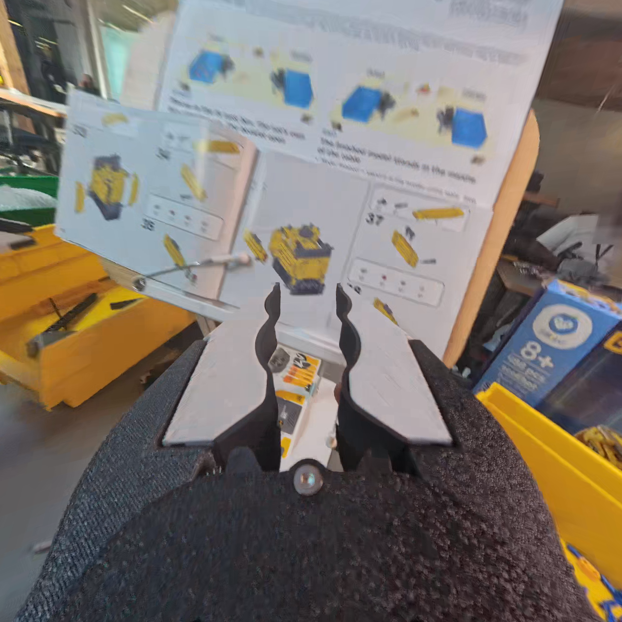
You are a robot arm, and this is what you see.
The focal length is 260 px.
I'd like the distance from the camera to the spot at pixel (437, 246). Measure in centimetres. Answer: 20 centimetres
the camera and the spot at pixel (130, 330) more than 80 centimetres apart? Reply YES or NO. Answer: NO
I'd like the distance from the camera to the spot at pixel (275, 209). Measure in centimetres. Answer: 21 centimetres
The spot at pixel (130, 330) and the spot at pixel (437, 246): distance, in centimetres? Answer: 33 centimetres
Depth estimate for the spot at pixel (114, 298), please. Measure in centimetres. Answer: 42 centimetres
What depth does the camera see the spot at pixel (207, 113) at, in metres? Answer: 0.22 metres
